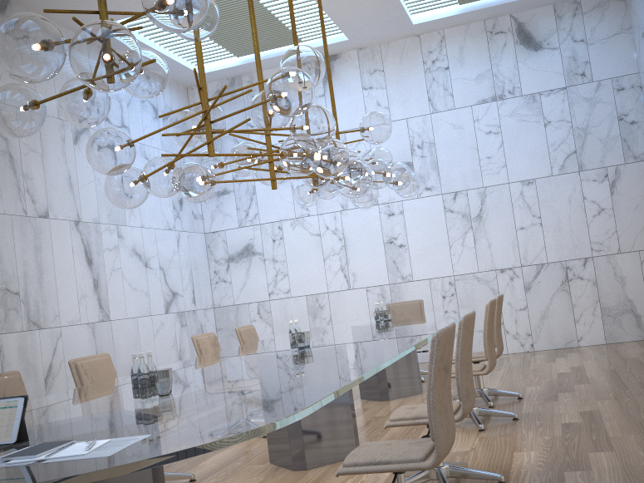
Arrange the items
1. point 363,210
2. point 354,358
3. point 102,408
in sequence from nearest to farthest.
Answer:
point 102,408 < point 354,358 < point 363,210

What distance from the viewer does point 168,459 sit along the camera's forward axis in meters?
1.97

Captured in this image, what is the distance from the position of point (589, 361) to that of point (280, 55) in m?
6.40

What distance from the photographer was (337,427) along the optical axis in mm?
5346

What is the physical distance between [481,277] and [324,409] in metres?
6.17

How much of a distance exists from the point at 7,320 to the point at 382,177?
4156mm

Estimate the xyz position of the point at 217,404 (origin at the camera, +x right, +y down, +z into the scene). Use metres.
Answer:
(-0.41, 0.64, 2.89)

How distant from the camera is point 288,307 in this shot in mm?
11863

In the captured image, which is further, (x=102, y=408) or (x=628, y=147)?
(x=628, y=147)

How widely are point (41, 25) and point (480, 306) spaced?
8.95 meters

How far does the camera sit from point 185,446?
80.7 inches

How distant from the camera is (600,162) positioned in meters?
10.5

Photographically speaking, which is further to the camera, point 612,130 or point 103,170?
point 612,130

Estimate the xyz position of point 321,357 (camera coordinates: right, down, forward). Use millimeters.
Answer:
(-5, 700, 4429)

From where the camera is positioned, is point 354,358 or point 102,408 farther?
point 354,358

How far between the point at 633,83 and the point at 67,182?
7803 millimetres

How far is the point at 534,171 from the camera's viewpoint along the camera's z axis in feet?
35.4

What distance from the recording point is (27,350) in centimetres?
784

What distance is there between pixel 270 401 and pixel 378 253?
8.77 meters

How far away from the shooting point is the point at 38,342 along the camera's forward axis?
8033 mm

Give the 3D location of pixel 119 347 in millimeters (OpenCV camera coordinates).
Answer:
(-2599, 1364, 9470)

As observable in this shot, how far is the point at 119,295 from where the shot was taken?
31.7ft

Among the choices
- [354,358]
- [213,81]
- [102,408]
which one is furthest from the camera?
[213,81]
